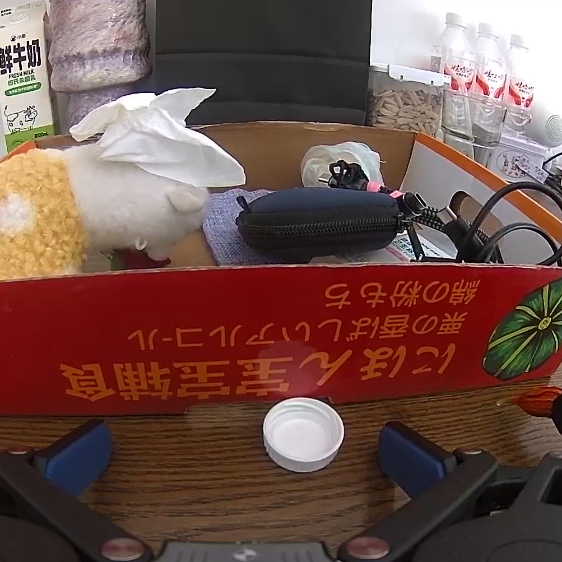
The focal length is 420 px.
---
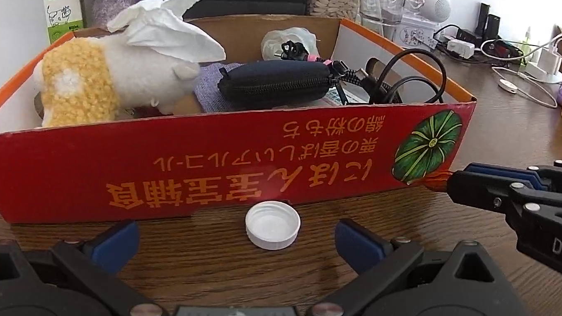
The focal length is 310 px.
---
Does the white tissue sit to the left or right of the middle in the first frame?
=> left
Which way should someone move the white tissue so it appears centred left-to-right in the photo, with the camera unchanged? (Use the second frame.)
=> right
